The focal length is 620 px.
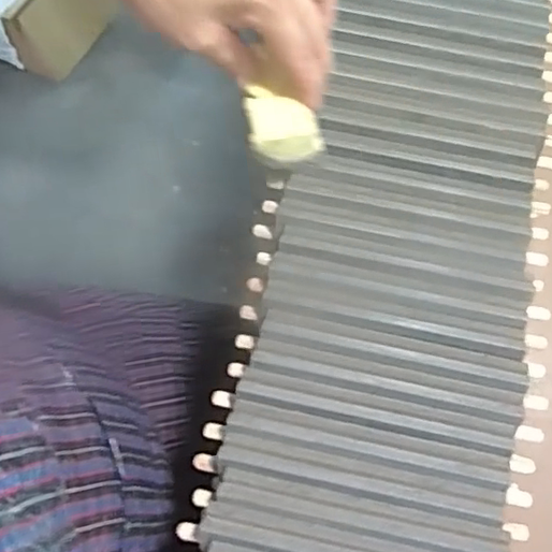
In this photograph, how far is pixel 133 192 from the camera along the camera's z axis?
160.5 centimetres

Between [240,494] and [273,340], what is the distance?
8.0cm

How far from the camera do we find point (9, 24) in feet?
4.84

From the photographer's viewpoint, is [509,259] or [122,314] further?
[122,314]

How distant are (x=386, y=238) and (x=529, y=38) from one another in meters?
0.18

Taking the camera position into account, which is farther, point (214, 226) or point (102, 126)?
point (102, 126)

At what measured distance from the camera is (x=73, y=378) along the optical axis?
1.363ft

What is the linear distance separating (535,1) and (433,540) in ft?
1.16

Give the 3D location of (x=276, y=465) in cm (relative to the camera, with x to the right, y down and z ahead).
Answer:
(0.4, 9.9, 34.3)

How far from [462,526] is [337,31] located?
313mm

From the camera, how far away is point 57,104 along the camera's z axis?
1.74 metres

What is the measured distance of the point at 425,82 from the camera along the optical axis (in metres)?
0.39

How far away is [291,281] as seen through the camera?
370 millimetres

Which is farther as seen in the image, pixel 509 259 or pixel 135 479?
pixel 135 479

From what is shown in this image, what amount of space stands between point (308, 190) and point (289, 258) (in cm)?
4.5

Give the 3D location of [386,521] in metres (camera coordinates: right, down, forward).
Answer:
(0.060, 0.126, 0.328)

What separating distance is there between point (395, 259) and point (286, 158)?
91 millimetres

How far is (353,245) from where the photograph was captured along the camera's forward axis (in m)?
0.37

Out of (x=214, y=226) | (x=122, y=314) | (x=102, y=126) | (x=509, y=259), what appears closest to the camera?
(x=509, y=259)

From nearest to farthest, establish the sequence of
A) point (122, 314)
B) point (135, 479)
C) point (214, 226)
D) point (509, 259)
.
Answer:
point (509, 259)
point (135, 479)
point (122, 314)
point (214, 226)

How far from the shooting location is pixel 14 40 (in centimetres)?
153.8

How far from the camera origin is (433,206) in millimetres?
369

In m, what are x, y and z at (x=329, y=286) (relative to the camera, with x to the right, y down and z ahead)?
(0.034, 0.005, 0.367)
